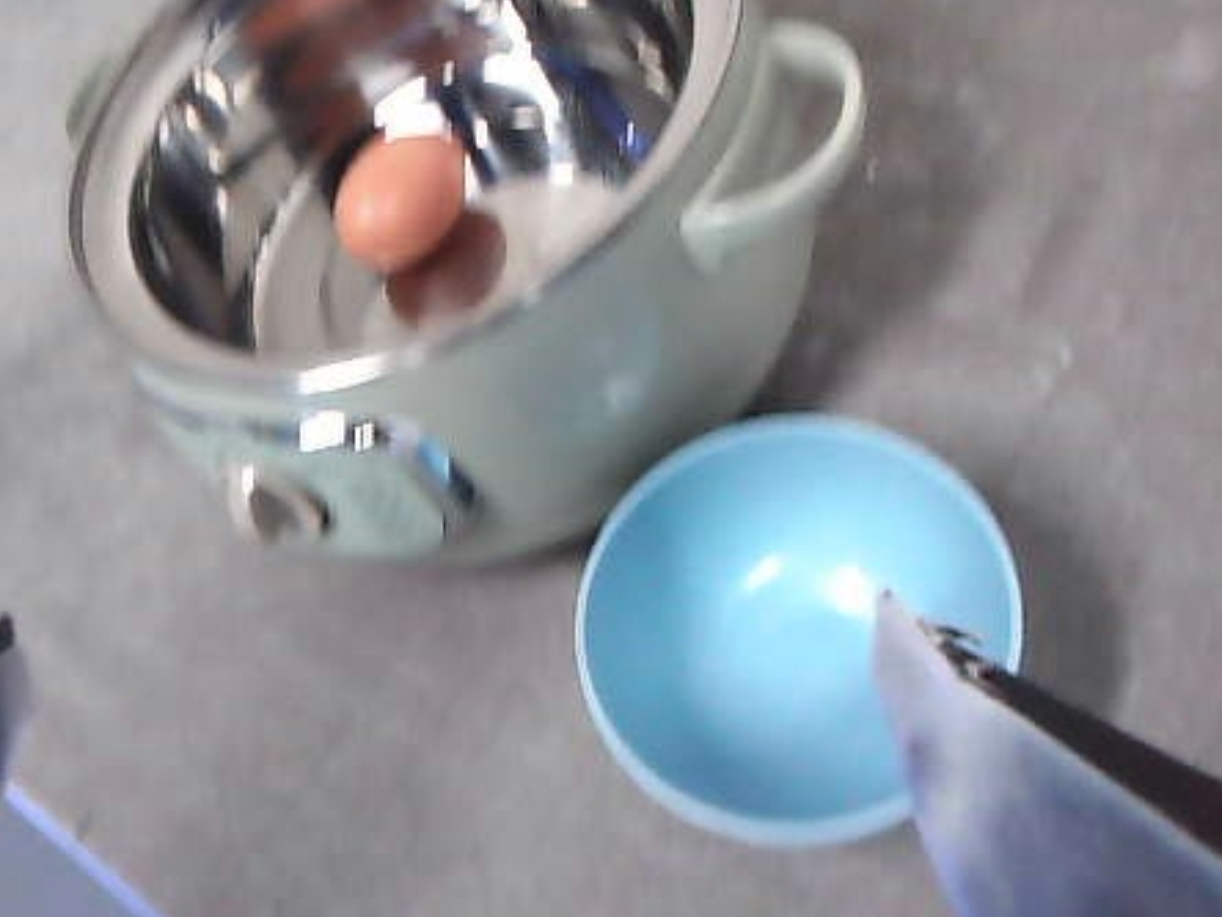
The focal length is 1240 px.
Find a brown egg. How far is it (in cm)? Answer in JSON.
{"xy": [400, 194], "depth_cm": 44.7}
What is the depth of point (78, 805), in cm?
46.8
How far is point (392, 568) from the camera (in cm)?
47.0
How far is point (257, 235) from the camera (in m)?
0.50
